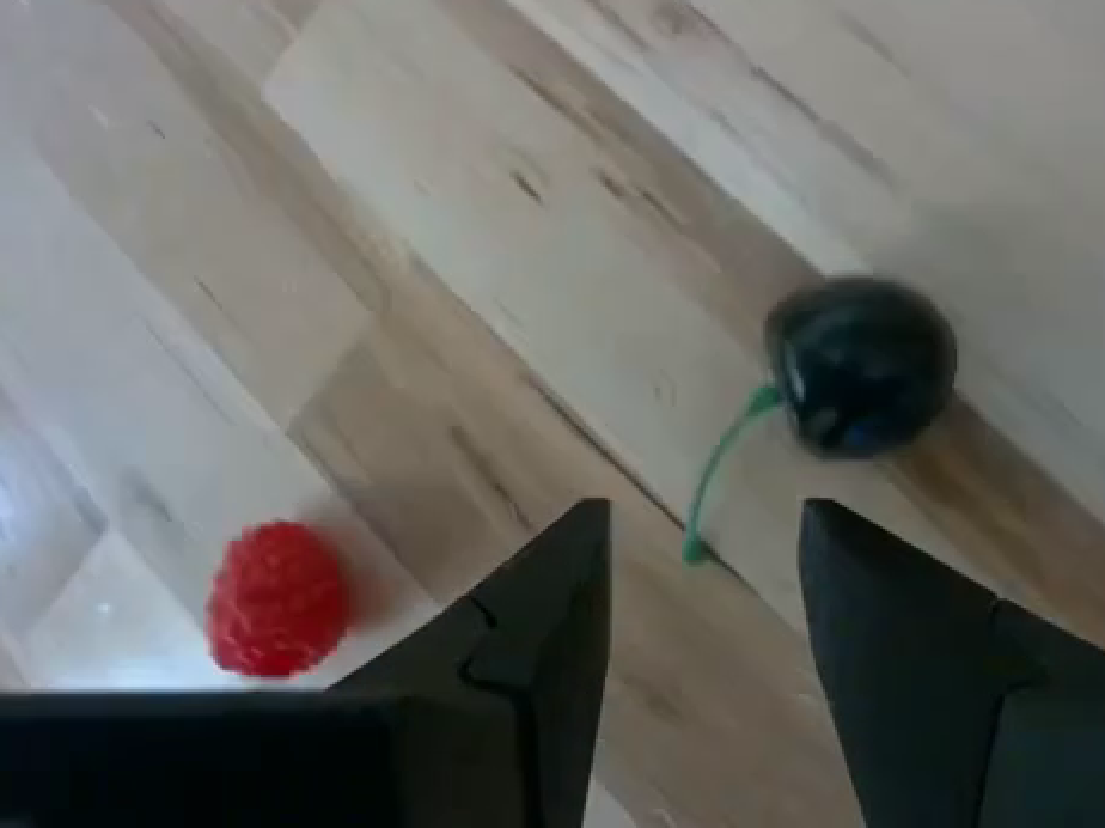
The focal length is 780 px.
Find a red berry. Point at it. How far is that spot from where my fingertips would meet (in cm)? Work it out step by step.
Where the fingertips would meet: at (720, 539), depth ~ 11.0 cm
Red berry: at (278, 604), depth ~ 13.3 cm
Forward = object depth - fingertip depth = 13.3 - 11.0 = 2.3 cm
Right of the fingertips ~ -7.4 cm
Down from the fingertips ~ 1.5 cm
Total distance = sqrt(forward**2 + right**2 + down**2) = sqrt(2.3**2 + (-7.4)**2 + 1.5**2) = 7.9 cm
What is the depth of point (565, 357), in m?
0.134
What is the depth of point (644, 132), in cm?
13.0
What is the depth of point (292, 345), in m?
0.149
